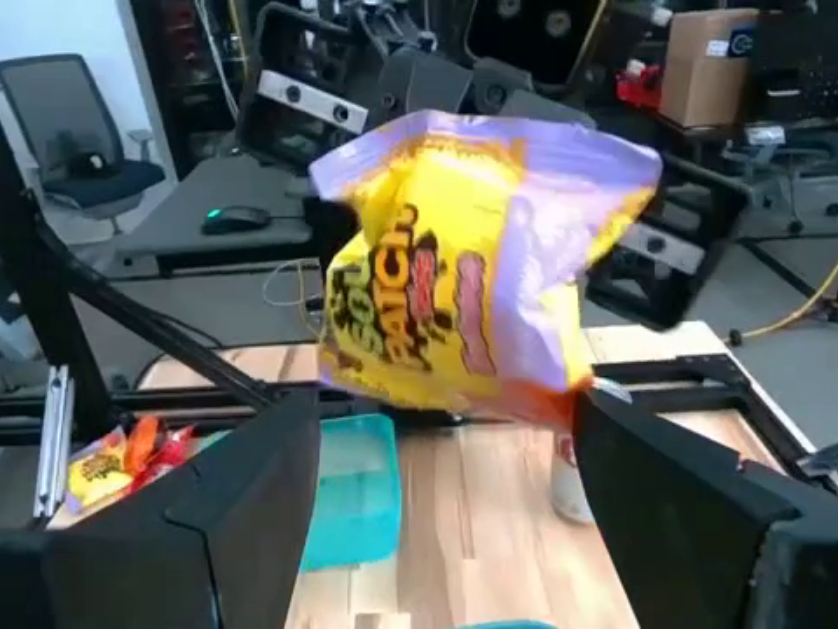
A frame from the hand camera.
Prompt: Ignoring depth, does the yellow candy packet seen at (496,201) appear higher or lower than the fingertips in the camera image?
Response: Higher.

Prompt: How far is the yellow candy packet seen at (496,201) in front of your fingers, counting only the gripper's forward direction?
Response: 0.4 in.

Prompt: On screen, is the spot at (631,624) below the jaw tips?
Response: Yes.

